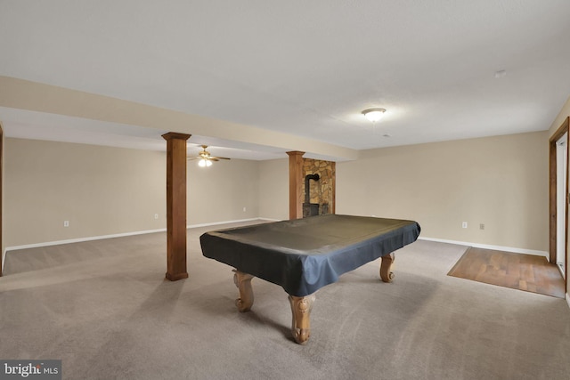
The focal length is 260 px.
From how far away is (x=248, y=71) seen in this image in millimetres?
2207

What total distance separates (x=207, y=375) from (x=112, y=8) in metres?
2.22

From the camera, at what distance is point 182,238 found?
3.49 m

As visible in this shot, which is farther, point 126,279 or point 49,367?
point 126,279

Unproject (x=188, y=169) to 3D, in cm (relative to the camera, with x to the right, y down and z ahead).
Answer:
(-267, -57, 723)

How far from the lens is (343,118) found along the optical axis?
371cm

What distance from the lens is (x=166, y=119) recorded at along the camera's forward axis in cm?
326

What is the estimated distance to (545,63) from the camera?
80.4 inches

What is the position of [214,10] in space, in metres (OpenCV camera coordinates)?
(-0.39, -0.99, 1.44)

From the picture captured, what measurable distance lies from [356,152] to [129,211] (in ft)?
19.0

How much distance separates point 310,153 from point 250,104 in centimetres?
265

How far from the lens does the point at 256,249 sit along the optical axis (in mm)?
2025

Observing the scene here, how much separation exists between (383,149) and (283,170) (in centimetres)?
328

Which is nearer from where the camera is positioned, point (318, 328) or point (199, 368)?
point (199, 368)

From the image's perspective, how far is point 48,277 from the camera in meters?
3.45

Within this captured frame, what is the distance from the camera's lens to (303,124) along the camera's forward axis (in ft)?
13.3

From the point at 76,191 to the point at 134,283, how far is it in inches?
140

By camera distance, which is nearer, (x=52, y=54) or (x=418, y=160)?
(x=52, y=54)

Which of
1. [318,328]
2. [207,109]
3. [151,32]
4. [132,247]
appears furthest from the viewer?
[132,247]

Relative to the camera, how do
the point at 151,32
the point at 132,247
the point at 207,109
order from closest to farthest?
the point at 151,32, the point at 207,109, the point at 132,247

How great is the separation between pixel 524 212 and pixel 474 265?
1.72m

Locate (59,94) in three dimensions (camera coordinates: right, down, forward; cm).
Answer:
(-218, -92, 253)

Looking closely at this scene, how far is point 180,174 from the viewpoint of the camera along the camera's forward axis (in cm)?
346
